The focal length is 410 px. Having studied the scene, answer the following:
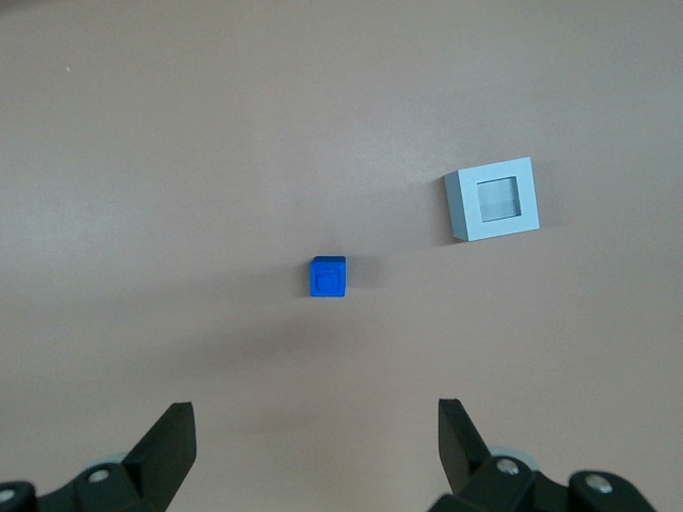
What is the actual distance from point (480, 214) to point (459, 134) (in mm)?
137

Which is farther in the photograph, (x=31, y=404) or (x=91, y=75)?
(x=31, y=404)

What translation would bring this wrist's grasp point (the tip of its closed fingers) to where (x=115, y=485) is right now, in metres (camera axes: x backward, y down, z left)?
(0.058, 0.001, 0.045)

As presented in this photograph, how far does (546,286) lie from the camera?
23.71 inches

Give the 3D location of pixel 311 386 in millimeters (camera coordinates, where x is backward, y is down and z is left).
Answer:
(-624, 198, 54)

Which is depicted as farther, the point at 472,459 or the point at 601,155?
the point at 601,155

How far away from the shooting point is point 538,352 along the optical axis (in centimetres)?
61.3

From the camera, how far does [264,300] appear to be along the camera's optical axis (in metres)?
0.611

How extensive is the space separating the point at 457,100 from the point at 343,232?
24.5 centimetres

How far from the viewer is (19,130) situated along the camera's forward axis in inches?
23.15

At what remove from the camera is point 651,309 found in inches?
23.76

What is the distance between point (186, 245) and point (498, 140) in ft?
1.562

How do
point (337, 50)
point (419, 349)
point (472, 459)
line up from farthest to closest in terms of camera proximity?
point (419, 349), point (337, 50), point (472, 459)

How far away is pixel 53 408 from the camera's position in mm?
634

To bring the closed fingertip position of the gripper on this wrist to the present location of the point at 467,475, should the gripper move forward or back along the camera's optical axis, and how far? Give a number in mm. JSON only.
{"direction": "back", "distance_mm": 49}

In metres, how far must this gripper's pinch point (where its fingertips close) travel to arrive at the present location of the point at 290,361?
0.482

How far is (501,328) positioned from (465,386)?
0.341ft

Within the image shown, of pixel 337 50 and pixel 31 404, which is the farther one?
pixel 31 404

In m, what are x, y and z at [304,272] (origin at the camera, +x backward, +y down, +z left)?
(-0.606, 0.023, 0.061)

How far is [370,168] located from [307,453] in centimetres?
44.6

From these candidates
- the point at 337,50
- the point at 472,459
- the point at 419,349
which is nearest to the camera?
the point at 472,459

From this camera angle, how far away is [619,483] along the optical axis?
85mm

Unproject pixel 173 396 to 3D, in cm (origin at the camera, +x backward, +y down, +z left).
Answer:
(-62.9, 21.5, 26.6)

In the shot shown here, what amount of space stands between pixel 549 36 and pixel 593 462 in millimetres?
636

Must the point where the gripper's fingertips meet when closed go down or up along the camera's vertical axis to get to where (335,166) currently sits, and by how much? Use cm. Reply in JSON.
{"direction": "up", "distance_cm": 18.2}

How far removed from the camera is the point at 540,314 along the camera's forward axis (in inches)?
23.90

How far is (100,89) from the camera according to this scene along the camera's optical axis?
580 mm
